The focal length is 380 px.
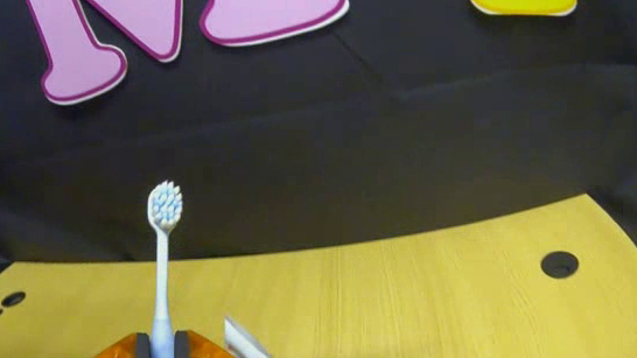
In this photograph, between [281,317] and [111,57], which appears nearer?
[111,57]

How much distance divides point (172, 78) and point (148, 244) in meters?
0.308

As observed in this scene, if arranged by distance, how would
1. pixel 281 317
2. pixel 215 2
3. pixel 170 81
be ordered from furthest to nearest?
pixel 281 317
pixel 170 81
pixel 215 2

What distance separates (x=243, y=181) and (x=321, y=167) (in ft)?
0.322

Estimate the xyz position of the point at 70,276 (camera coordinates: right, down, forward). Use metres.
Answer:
(-0.423, 0.210, 0.536)

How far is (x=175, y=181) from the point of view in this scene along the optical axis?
448 mm

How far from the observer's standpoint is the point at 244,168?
17.44 inches

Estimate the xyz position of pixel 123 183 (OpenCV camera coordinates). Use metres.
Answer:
(-0.258, 0.008, 0.447)

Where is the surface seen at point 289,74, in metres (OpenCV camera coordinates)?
(-0.025, -0.123, 0.381)

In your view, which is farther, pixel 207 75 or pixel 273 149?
pixel 273 149

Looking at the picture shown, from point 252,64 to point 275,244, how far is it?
0.283 meters

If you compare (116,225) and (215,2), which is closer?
(215,2)

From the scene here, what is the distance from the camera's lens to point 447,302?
0.385 m

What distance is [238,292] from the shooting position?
0.469m

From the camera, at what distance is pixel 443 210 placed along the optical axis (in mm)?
497

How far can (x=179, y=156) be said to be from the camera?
42.7cm

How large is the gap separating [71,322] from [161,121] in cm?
35.8

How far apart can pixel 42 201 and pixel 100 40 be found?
0.318 meters

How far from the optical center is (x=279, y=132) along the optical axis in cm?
41.9

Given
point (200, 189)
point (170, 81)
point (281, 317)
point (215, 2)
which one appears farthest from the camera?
point (200, 189)

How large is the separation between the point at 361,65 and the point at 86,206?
43.7cm

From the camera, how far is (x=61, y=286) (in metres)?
0.509

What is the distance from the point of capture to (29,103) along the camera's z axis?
0.354 m
